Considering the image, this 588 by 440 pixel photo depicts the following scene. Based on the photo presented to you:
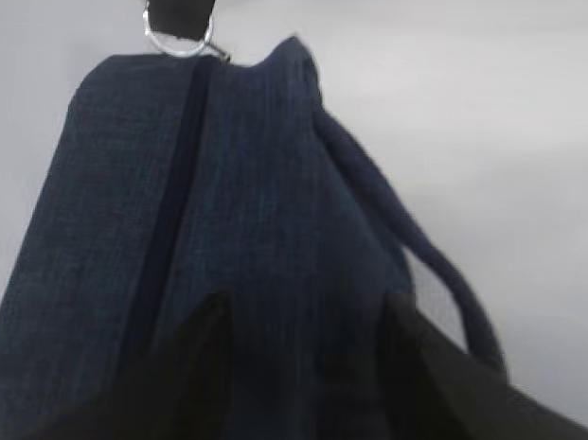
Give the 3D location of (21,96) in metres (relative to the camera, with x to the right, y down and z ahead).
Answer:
(-0.259, -0.117, 0.442)

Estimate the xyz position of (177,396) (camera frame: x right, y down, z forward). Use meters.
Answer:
(-0.018, 0.028, 0.075)

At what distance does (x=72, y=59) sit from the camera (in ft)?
1.55

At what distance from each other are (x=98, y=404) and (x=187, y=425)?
16mm

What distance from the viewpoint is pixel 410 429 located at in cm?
9.2

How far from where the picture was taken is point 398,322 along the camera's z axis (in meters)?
0.10

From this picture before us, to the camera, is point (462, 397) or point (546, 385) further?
point (546, 385)

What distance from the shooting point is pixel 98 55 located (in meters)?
0.49

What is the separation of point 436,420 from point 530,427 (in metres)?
0.01

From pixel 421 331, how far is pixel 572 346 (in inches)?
8.35

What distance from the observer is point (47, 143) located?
0.47m

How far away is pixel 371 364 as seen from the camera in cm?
12.3

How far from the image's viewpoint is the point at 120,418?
0.07 metres

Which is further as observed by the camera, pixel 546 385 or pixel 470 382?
pixel 546 385

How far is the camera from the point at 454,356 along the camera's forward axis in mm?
87

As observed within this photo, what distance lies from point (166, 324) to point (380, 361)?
5.6 centimetres

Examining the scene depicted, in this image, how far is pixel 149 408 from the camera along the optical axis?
71 millimetres

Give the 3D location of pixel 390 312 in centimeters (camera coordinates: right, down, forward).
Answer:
(2.1, 2.0, 10.4)

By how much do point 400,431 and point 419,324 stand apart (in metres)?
0.02

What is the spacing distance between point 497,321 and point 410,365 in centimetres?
21.4
